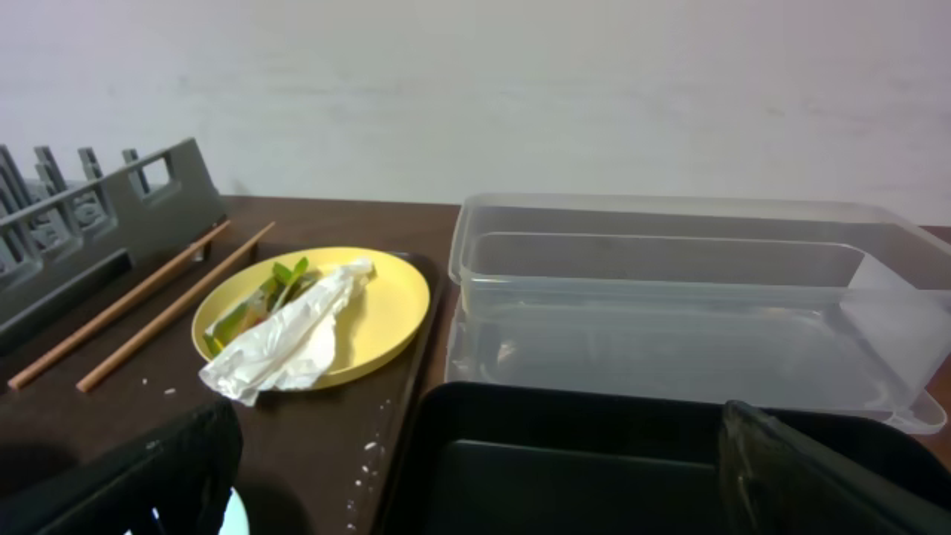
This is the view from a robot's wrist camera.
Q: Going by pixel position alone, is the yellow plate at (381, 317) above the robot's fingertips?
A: yes
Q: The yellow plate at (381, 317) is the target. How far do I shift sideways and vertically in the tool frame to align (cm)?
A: left: 7.6 cm and down: 13.4 cm
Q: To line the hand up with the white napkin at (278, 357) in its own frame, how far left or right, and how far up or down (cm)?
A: left: 13.0 cm and down: 11.8 cm
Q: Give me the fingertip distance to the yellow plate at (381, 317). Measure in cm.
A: 31.4 cm
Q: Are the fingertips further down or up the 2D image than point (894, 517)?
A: up
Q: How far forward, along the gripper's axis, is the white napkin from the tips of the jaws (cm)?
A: 19.3 cm
